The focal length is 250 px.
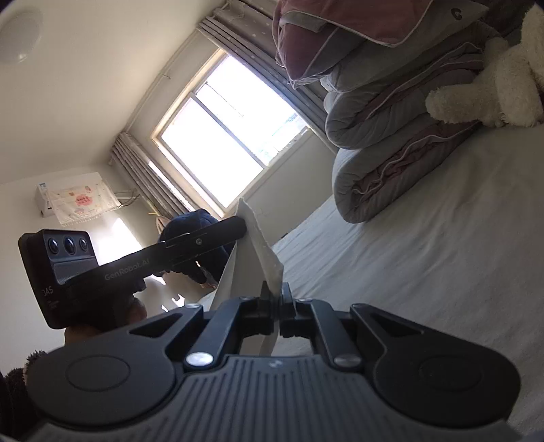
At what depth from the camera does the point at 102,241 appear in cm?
205.1

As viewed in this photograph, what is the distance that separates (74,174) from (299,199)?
8.032ft

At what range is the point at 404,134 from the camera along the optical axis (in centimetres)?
41.9

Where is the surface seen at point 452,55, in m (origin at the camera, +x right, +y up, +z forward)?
(0.348, 0.332, 0.314)

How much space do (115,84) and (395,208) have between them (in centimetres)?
262.6

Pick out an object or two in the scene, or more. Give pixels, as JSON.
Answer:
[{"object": "window", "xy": [231, 136]}, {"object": "white cloth", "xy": [251, 252]}]

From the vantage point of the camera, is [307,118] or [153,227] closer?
[307,118]

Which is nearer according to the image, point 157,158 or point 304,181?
point 304,181

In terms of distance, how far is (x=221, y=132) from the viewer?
251.4 centimetres

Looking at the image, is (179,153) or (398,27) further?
(179,153)

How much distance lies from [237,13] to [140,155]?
1903mm

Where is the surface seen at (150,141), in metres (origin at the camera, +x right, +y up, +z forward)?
(-1.443, 0.990, 2.590)

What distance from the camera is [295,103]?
1.997 meters

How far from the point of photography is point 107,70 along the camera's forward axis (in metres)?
1.591

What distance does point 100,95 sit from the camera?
176.2 centimetres

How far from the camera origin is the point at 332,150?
6.734ft

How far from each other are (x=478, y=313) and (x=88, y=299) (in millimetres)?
265

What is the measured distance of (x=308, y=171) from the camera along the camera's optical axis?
228.7 centimetres
